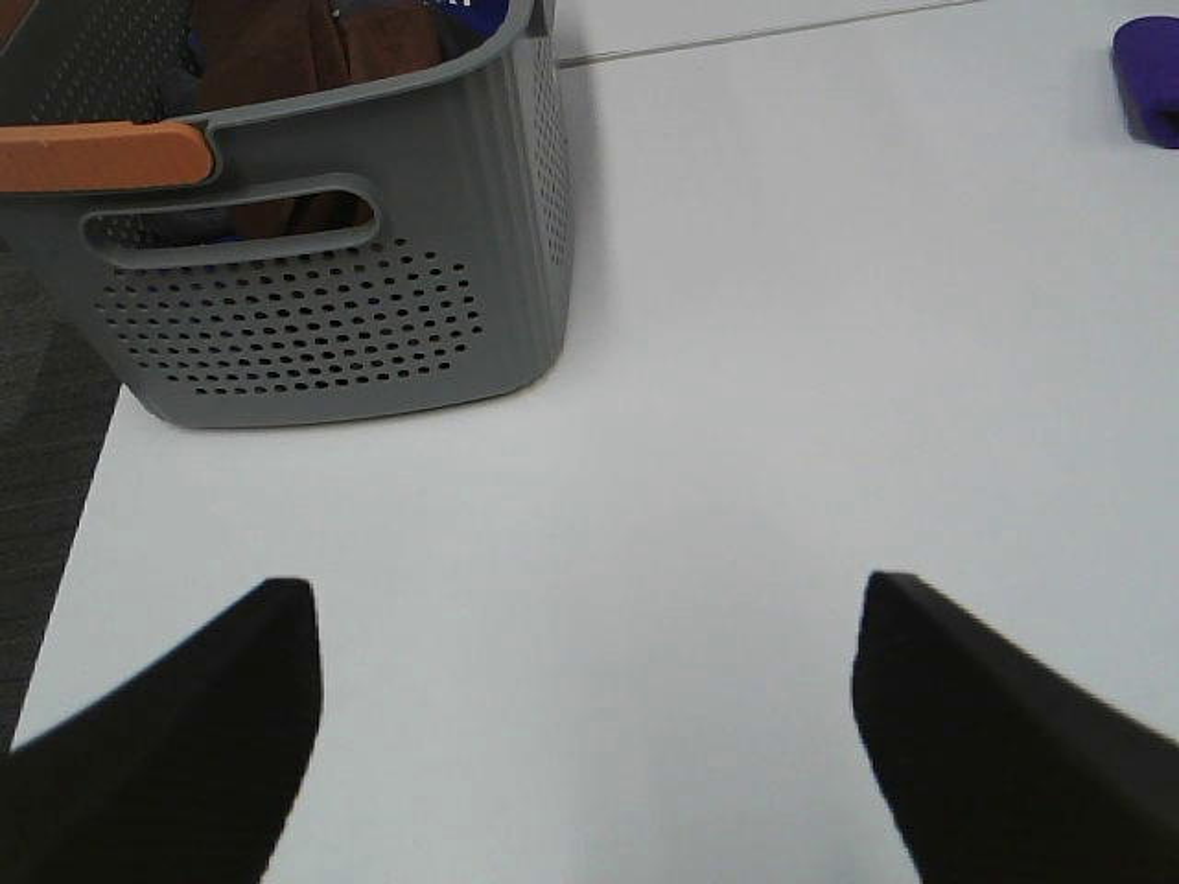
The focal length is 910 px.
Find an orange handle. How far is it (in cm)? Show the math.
Position in the image: (87, 155)
Endpoints: (104, 124), (107, 189)
Size in pixels = √((107 − 104)² + (189 − 124)²) = 65 px
True size ≈ 2.4 cm
Distance = focal length × true size ÷ size in pixels = 910 × 2.4 ÷ 65 = 33.6 cm
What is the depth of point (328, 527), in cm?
44.7
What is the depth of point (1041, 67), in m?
0.626
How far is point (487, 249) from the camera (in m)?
0.404
